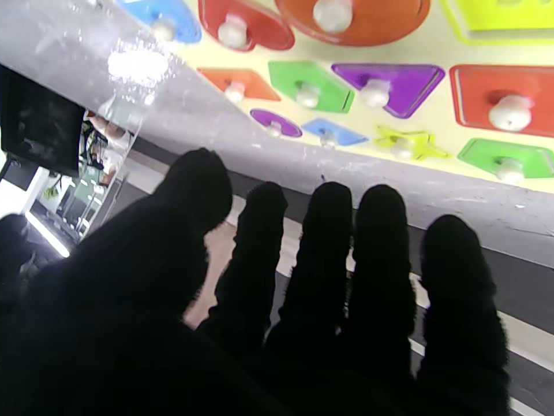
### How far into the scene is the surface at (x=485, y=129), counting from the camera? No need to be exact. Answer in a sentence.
The z-distance from the camera to the surface at (x=485, y=129) is 157 mm.

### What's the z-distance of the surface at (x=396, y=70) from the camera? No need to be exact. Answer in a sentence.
The camera sees the surface at (x=396, y=70) at a depth of 141 mm.

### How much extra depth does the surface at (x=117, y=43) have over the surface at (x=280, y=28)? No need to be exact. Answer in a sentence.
Along the optical axis, the surface at (x=117, y=43) lies beyond the surface at (x=280, y=28) by 106 mm.

